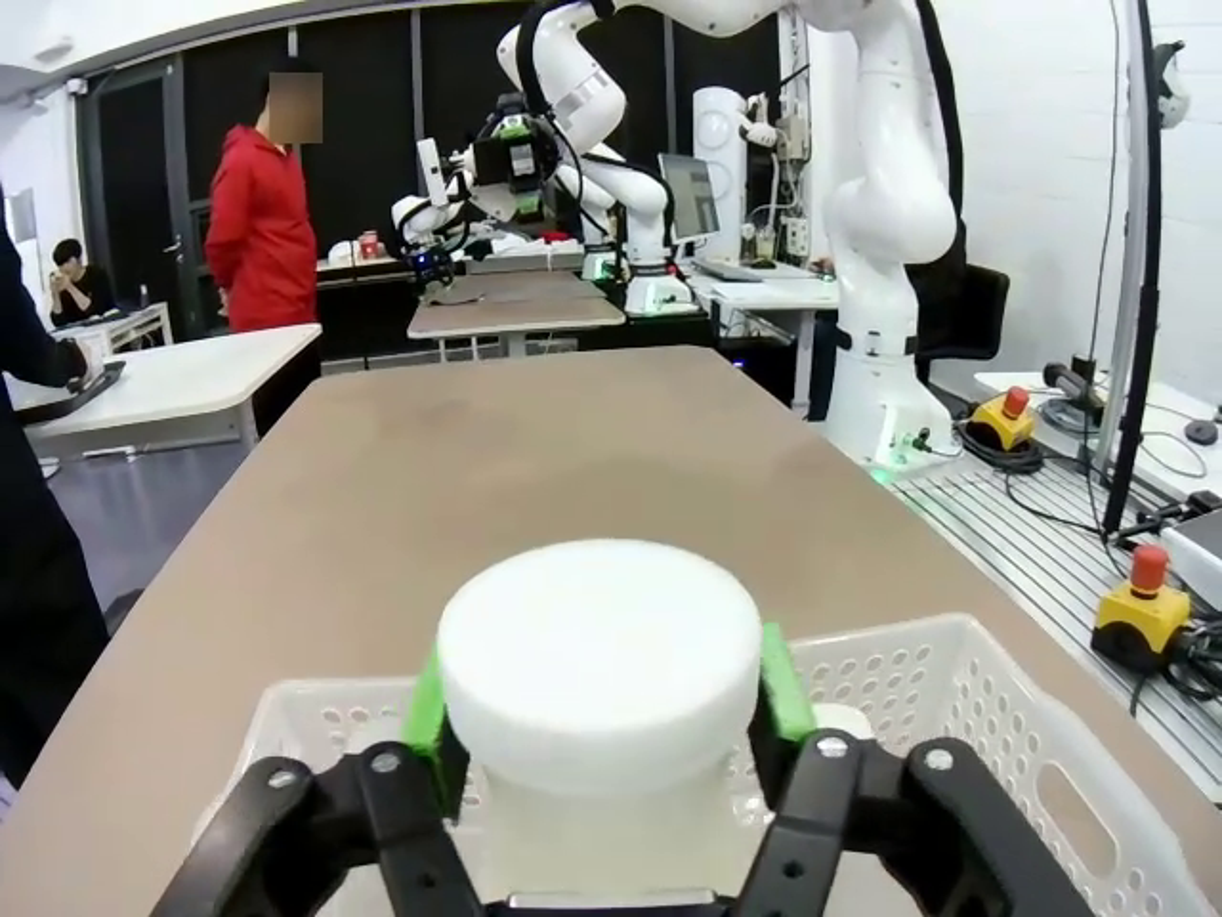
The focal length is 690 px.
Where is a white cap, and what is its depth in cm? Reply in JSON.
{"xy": [600, 660], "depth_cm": 10.1}
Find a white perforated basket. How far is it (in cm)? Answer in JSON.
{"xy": [927, 679], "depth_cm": 26.1}
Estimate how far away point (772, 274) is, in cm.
253.0
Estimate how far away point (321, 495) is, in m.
0.57
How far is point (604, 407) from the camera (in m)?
0.76
